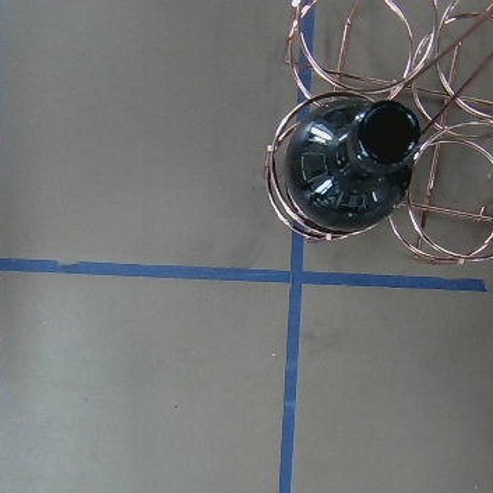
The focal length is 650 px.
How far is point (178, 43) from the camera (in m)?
0.497
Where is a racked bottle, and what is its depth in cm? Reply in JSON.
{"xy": [349, 154], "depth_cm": 27.9}
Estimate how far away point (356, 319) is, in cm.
52.3
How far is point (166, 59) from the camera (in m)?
0.498
